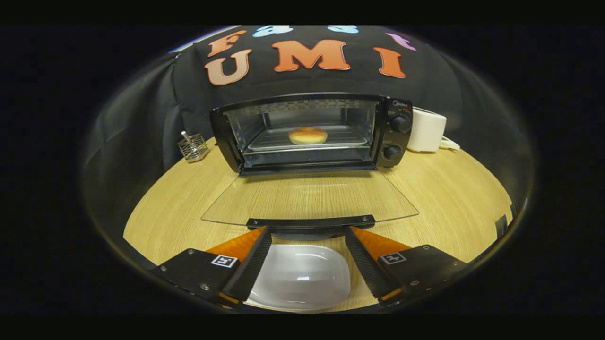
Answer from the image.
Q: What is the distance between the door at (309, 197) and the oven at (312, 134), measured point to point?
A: about 14.0 cm
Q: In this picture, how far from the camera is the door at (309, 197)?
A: about 27.5 cm
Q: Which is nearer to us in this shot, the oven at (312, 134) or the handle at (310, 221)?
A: the handle
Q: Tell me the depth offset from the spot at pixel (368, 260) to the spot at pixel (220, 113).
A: about 14.3 cm
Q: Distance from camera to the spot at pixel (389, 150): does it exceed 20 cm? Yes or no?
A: yes
